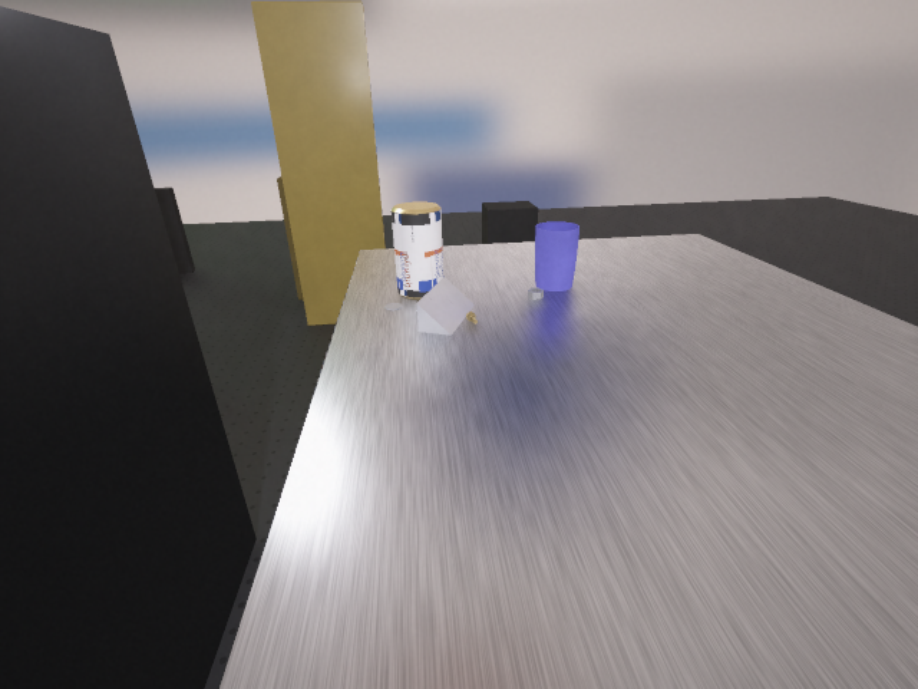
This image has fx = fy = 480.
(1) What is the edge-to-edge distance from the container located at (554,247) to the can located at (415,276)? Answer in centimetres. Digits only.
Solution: 13.1
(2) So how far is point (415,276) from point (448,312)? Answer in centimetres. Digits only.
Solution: 9.1
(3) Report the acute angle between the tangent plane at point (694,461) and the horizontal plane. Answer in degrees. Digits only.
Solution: 0
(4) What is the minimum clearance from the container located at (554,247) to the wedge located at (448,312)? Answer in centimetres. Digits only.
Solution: 11.1
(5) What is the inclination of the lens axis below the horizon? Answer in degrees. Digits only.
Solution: 26
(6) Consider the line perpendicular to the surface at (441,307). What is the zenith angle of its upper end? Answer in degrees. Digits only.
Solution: 41
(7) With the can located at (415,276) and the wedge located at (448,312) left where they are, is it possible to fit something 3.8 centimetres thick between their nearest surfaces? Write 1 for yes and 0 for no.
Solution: 0
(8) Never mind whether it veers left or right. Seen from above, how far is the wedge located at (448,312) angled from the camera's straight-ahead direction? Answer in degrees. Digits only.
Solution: 18
